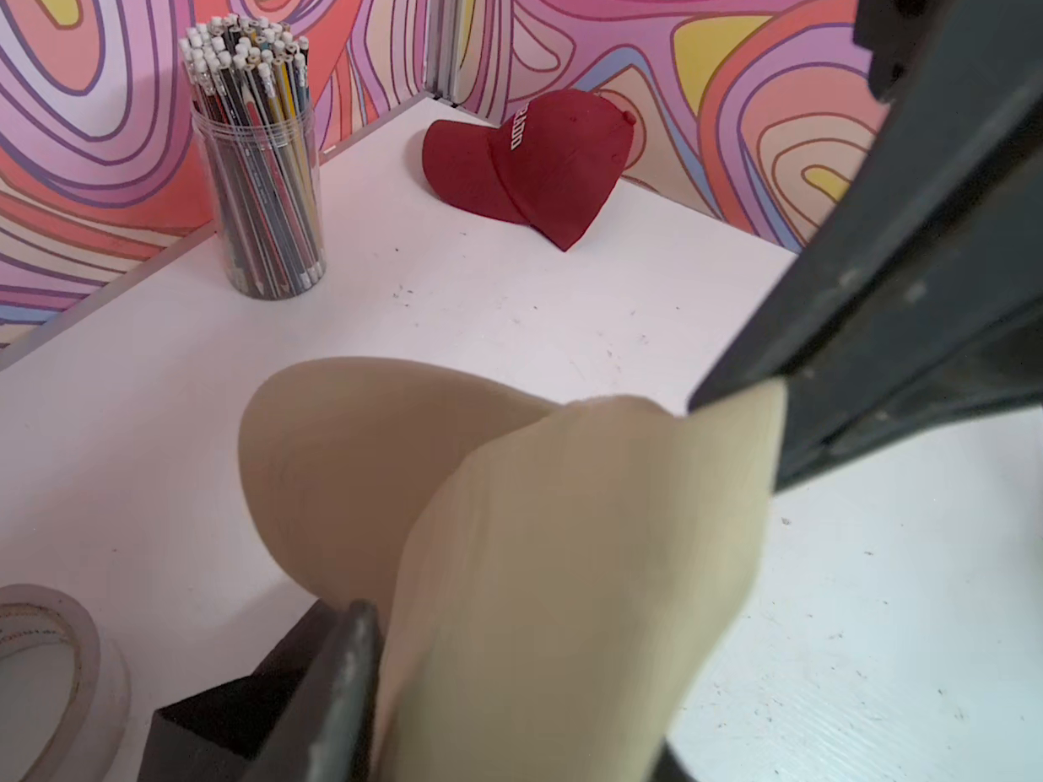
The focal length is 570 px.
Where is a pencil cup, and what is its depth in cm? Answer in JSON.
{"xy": [257, 158], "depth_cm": 39.7}
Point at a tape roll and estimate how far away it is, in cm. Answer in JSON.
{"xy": [15, 618], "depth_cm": 27.7}
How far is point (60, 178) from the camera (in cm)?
43.3
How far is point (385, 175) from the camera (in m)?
0.630
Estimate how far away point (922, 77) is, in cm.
7.3
